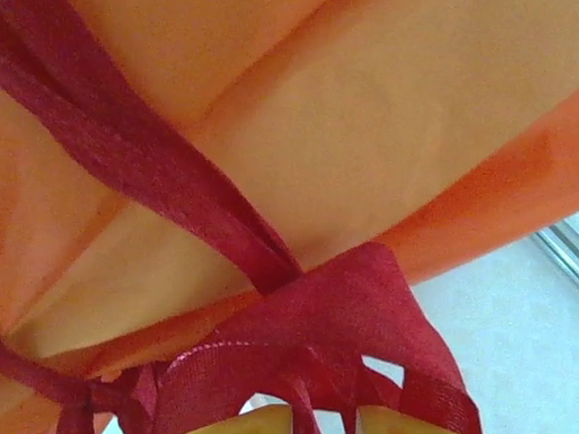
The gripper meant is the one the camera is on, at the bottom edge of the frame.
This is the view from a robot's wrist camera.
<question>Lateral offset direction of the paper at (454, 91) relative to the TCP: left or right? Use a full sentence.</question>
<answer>From the hand's current position, the paper at (454, 91) is to the right.</answer>
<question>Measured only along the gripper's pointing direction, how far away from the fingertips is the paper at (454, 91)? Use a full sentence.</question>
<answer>To be level with the paper at (454, 91), the gripper must still advance 0.8 centimetres.</answer>
